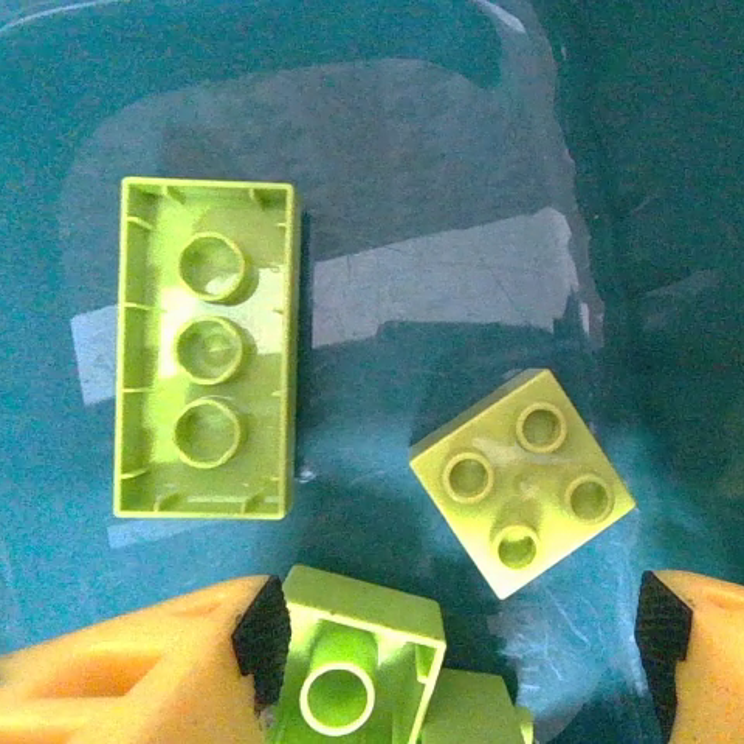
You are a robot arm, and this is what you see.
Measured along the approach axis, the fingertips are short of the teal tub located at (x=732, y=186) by 2.0 centimeters.
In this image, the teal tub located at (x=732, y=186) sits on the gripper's right.
